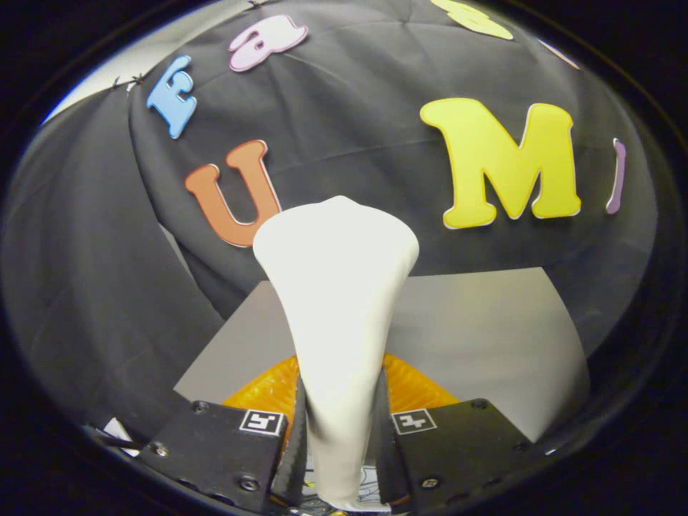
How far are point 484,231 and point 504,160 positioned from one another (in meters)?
0.177

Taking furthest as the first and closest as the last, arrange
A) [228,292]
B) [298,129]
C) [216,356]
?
[228,292]
[298,129]
[216,356]

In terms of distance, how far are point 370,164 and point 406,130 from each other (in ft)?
0.357

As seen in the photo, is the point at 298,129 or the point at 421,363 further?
the point at 298,129

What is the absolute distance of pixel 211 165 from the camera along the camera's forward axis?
0.486 metres

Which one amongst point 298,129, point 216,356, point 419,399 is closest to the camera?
point 419,399

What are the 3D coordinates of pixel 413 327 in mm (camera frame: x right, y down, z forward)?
(88, 100, 277)

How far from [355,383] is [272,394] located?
40 mm

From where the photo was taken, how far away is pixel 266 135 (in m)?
0.426

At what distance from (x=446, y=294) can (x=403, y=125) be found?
0.345 meters

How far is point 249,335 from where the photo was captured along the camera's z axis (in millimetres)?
330

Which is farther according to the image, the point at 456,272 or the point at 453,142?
the point at 456,272

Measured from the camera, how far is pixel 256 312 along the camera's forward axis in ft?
1.263

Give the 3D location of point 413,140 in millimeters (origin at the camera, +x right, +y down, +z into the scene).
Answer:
(127, -249, 370)

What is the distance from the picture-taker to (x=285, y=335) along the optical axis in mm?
315

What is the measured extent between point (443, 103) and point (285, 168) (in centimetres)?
35.6

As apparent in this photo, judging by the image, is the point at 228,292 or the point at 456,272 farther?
the point at 228,292

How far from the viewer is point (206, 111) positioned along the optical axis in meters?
0.392

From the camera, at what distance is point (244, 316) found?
0.381m

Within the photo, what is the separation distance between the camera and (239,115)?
39.9 centimetres

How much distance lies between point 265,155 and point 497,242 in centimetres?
55.0

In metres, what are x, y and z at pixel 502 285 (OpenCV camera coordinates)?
(0.236, 0.045, 0.292)

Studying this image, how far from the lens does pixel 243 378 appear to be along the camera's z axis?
0.249 m
